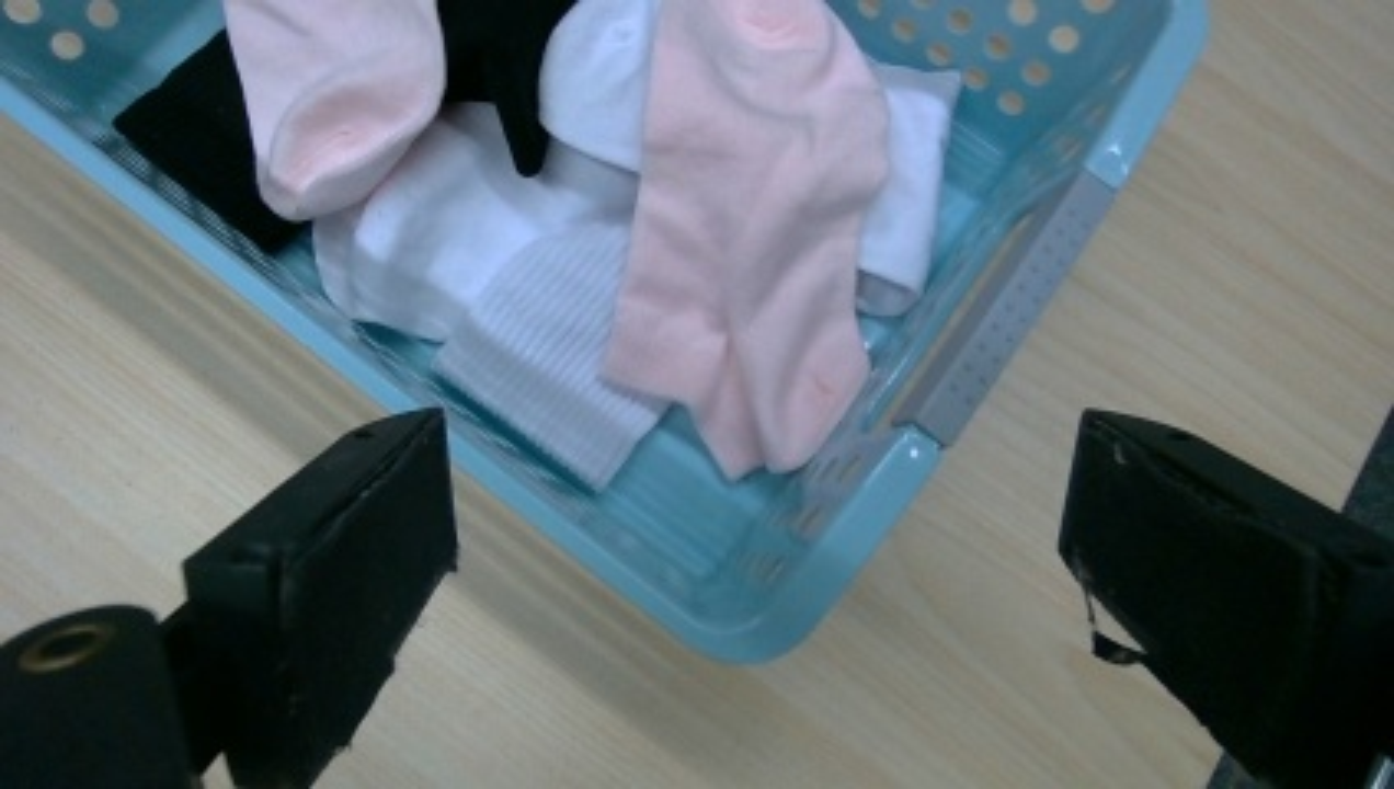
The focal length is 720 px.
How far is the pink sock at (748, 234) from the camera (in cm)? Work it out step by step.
Physical size ≈ 7.1 cm
Endpoints: (634, 217), (855, 250)
Size in pixels = sqrt((855 - 634)^2 + (250 - 217)^2) = 223 px
Depth = focal length * physical size / size in pixels = 720 * 7.1 / 223 = 22.9 cm
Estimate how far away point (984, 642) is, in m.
0.230
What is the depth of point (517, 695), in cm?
21.9
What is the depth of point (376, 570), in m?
0.073
